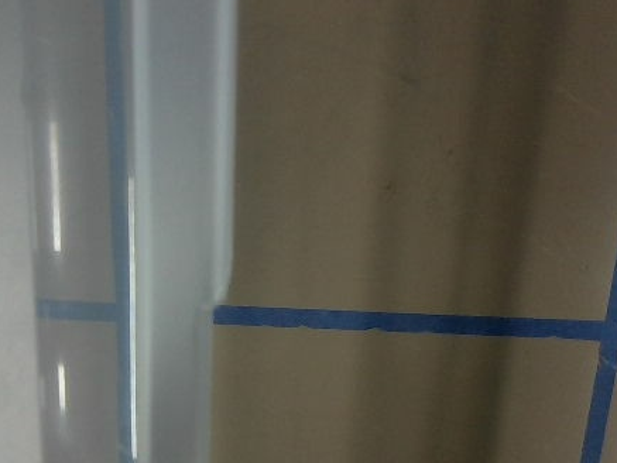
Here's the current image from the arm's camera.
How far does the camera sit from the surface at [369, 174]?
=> It's about 30.3 centimetres away.
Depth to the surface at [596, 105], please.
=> Around 29.7 centimetres.
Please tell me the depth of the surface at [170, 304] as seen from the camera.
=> Approximately 31.4 centimetres.
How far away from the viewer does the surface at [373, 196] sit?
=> About 30.5 centimetres from the camera.
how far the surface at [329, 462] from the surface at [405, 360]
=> Roughly 6.8 centimetres.
